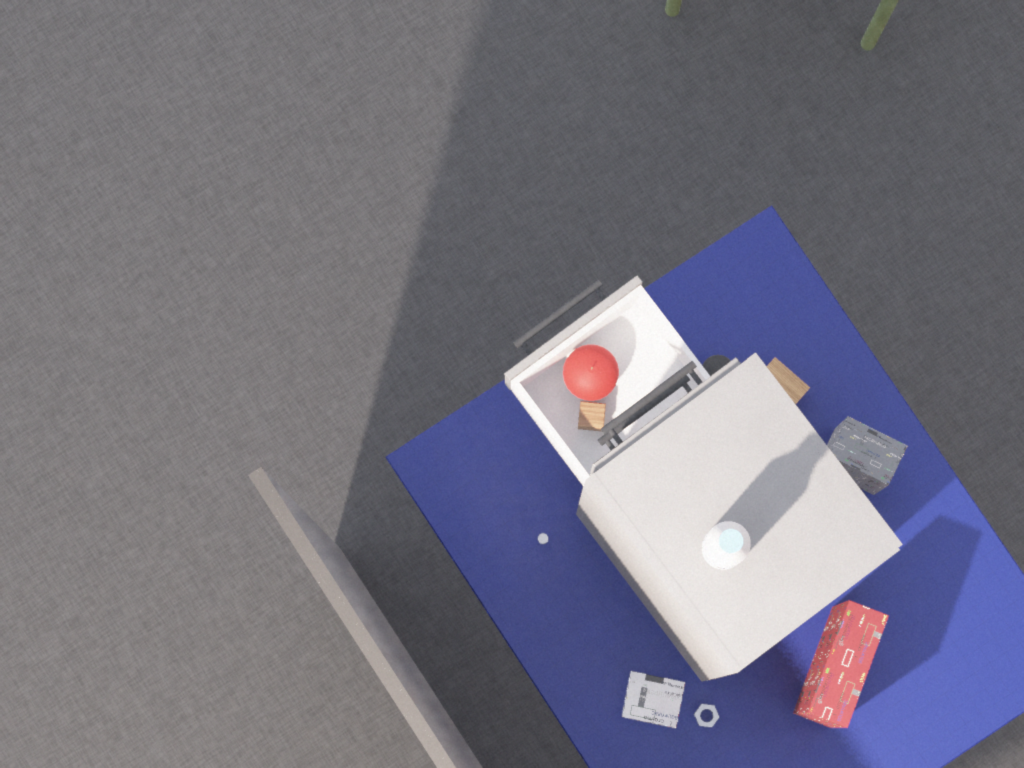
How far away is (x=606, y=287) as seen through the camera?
4.88 meters

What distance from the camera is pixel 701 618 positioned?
3326 millimetres

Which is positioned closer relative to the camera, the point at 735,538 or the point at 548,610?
the point at 735,538

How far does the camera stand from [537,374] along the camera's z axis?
3742 mm

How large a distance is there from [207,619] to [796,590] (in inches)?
68.66

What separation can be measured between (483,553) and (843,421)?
574mm

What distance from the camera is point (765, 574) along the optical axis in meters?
3.33

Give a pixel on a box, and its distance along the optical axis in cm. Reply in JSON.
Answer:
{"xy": [840, 664], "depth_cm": 365.8}

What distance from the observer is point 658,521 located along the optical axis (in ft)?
10.97

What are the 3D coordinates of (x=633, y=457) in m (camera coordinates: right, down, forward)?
(0.158, 0.096, 3.355)

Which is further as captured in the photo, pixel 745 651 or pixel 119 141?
pixel 119 141

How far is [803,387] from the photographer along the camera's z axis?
3.86 metres

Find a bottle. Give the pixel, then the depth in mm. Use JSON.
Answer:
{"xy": [726, 545], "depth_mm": 3218}

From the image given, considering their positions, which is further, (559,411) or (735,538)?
(559,411)

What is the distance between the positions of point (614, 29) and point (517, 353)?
65.5 centimetres

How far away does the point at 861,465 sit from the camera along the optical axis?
12.274 ft

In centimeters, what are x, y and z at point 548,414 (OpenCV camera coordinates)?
(5.3, 4.5, 376.0)

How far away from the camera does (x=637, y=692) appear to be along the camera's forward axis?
3826 millimetres

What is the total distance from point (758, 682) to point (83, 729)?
4.885 ft
